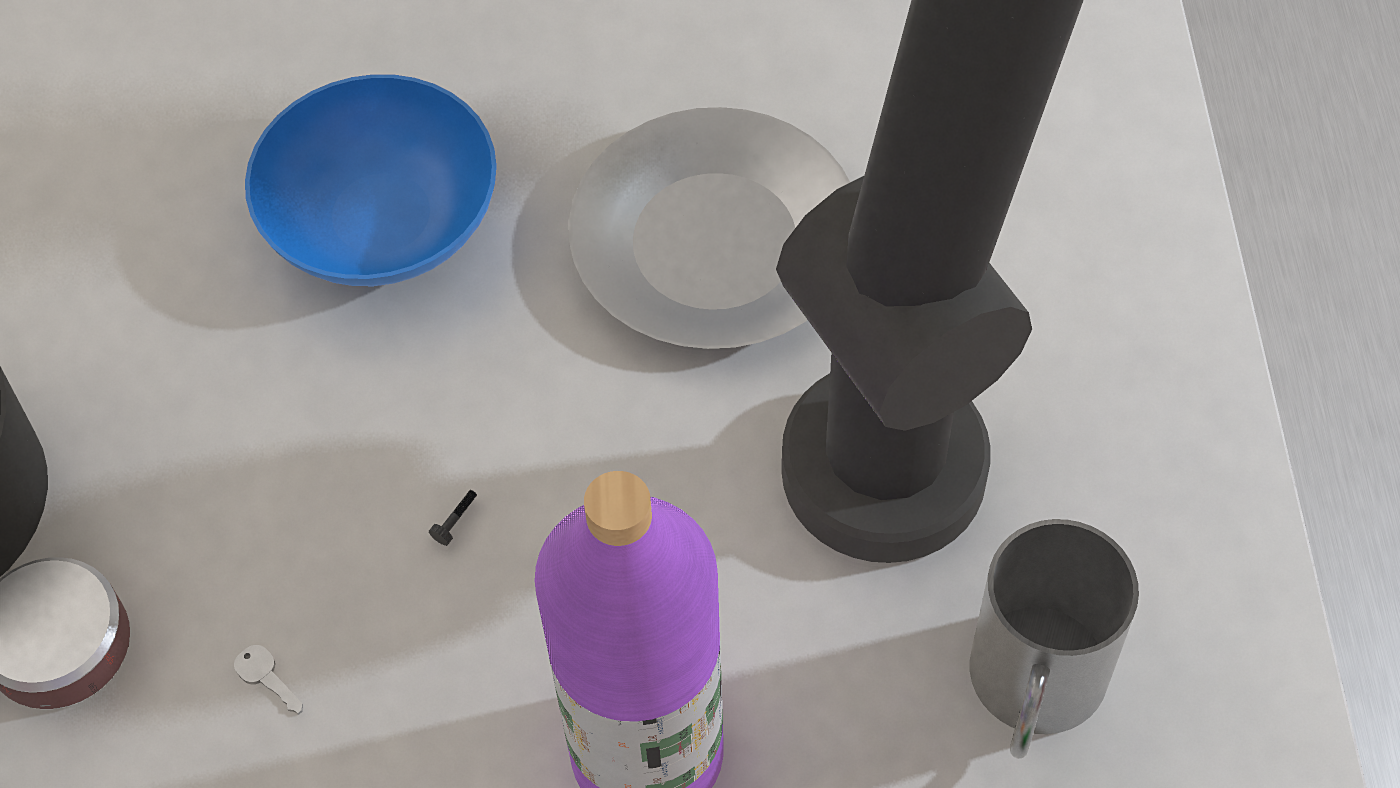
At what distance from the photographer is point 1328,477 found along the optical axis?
2.063 metres

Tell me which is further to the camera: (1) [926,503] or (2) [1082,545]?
(1) [926,503]

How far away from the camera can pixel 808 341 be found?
1372 millimetres

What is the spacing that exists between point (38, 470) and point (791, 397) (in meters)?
0.463

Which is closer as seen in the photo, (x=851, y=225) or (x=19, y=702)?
(x=851, y=225)

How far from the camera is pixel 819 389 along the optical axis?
131.4cm

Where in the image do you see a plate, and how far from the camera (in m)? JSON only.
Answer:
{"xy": [699, 224], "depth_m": 1.414}

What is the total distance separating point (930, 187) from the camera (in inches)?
40.34

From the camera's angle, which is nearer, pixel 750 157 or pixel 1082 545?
pixel 1082 545

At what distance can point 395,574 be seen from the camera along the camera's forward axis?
1296 millimetres

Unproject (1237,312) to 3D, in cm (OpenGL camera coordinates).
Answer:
(34.3, 5.2, -137.6)

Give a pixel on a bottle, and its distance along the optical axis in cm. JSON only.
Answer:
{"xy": [634, 639], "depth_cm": 100.8}

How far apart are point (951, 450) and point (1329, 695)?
25.9 cm

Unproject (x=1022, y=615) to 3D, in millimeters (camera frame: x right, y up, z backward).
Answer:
(190, -130, -1269)

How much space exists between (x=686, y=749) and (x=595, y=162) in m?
0.445

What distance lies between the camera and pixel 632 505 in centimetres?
96.7

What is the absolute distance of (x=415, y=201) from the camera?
1.429 metres

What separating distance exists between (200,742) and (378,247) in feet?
1.144

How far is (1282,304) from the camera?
216.1 cm
